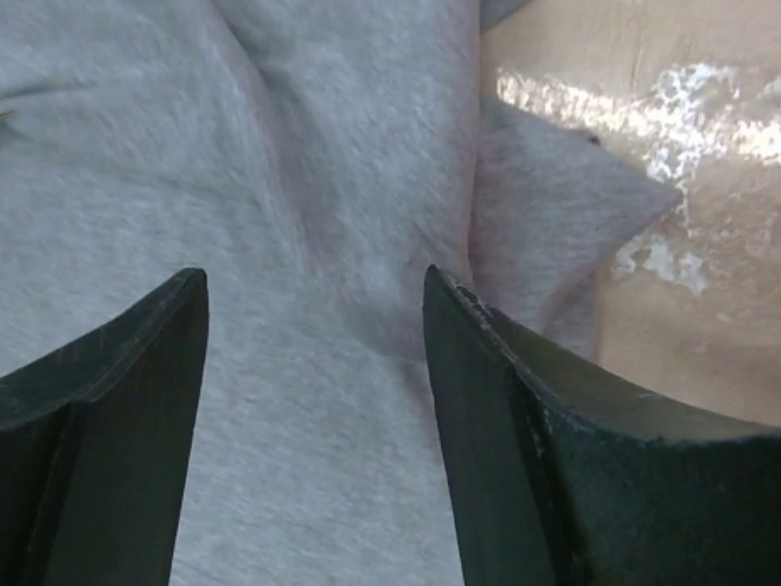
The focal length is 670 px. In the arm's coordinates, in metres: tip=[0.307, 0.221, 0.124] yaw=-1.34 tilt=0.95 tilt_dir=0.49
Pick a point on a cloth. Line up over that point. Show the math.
Cloth: pixel (132, 26)
Where the gripper would land: (373, 269)
Gap right in the picture: about -0.118 m
Gap up in the picture: about 0.098 m
Picture right, in the arm's axes = (cos(yaw), sin(yaw)) = (cos(-1.34), sin(-1.34)) = (0.229, -0.973)
Picture up, in the arm's axes = (-sin(yaw), cos(yaw)) = (0.973, 0.229)
Move = gap right * picture right + gap up * picture up = -0.118 * (0.229, -0.973) + 0.098 * (0.973, 0.229) = (0.068, 0.137) m
Goal = tip + move = (0.307, 0.221) + (0.068, 0.137) = (0.375, 0.358) m
Distance to move = sqrt(0.068^2 + 0.137^2) = 0.153 m
Already lined up (within 0.02 m)? 0.153 >= 0.02, so no
